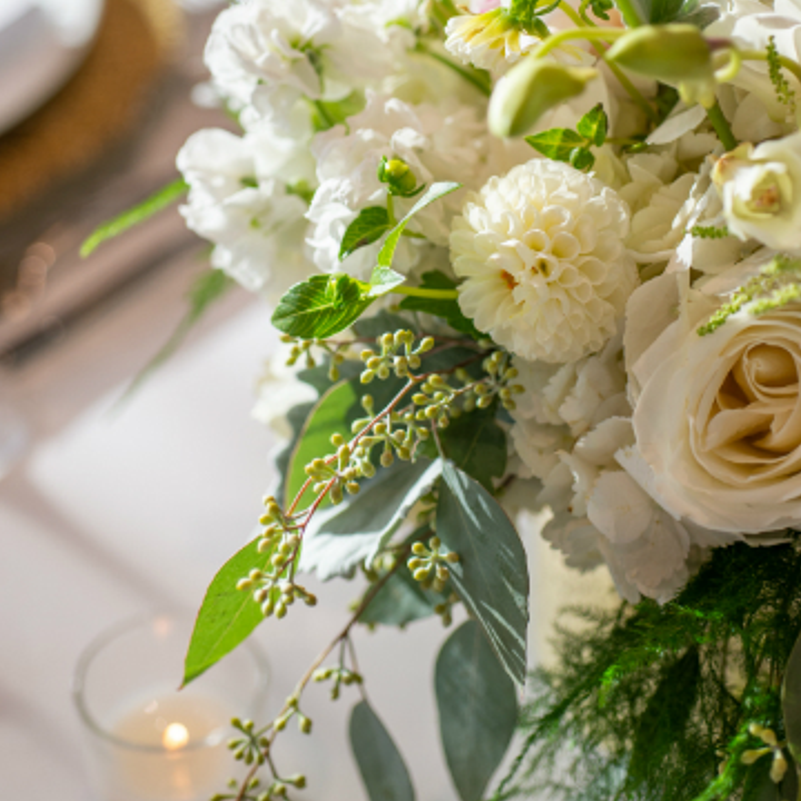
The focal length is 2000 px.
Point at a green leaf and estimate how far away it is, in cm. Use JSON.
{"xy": [486, 566], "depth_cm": 53.7}
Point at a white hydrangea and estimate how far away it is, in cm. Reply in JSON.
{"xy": [595, 477], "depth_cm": 53.1}
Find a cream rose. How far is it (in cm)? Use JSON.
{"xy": [759, 426], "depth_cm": 52.1}
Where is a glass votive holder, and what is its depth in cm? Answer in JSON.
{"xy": [161, 724], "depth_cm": 64.9}
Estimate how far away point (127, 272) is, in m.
0.836
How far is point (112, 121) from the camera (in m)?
0.867
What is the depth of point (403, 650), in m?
0.693
